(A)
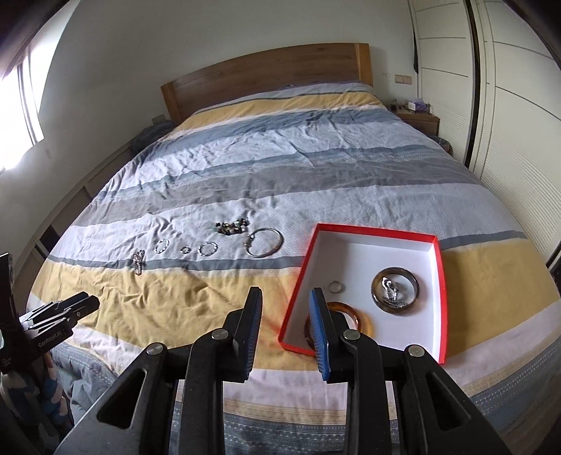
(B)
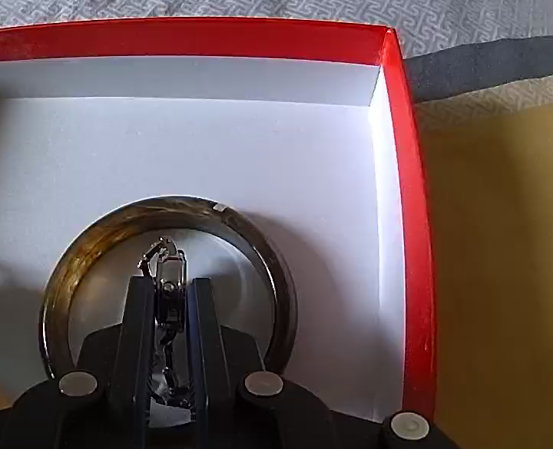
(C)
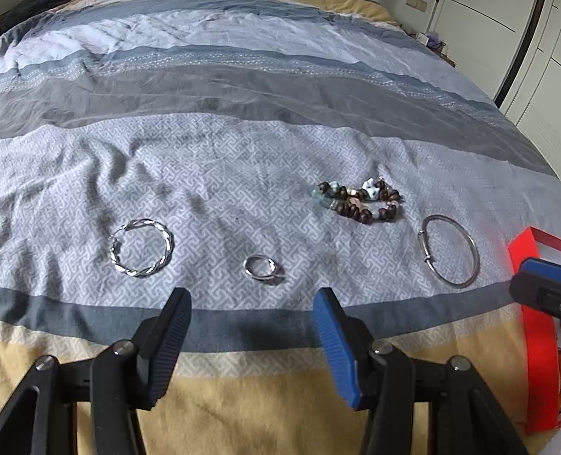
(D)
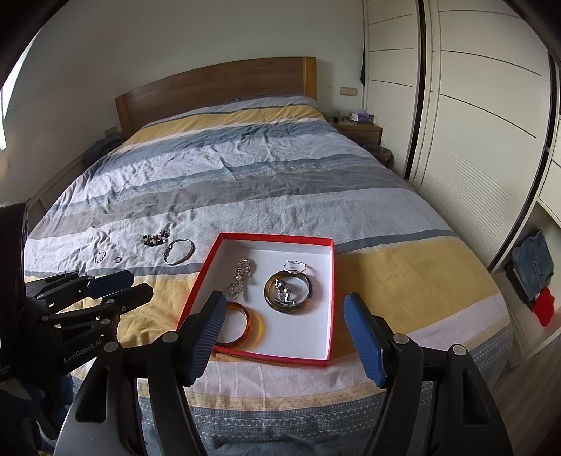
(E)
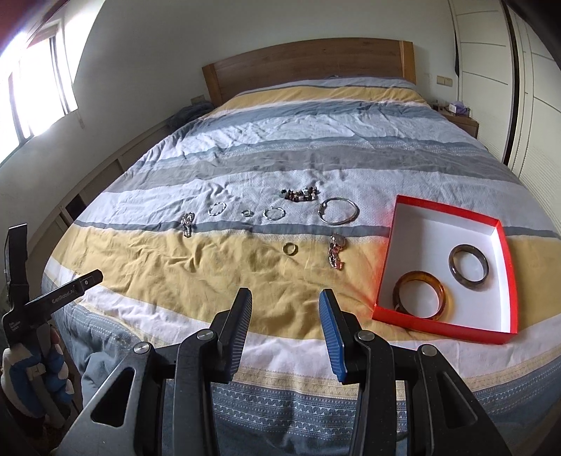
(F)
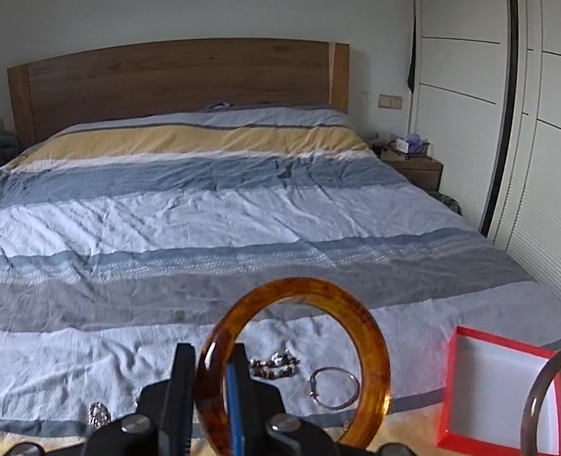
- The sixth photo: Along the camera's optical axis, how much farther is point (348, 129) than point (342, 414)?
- about 125.0 centimeters
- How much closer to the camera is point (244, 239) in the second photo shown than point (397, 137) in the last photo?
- 209.9 centimeters
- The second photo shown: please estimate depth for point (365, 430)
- about 7.9 centimeters
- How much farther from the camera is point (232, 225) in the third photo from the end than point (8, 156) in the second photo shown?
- 29.4 centimeters
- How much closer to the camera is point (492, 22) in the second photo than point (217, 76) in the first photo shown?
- 120.4 centimeters
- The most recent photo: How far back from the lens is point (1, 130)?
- about 156.8 centimeters
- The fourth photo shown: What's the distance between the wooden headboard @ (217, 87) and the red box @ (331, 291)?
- about 186.5 centimeters
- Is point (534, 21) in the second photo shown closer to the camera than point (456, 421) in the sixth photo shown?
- yes
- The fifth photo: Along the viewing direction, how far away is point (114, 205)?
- about 59.4 centimeters
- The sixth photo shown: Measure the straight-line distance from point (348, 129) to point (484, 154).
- about 72.2 centimeters
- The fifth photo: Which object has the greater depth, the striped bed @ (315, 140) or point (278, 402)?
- the striped bed @ (315, 140)
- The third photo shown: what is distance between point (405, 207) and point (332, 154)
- about 8.3 centimeters
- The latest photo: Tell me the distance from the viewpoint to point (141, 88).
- about 167.8 centimeters
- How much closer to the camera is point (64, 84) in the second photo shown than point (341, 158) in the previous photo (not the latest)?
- 34.5 centimeters
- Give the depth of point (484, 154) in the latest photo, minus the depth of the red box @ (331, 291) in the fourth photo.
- 128.0 centimeters
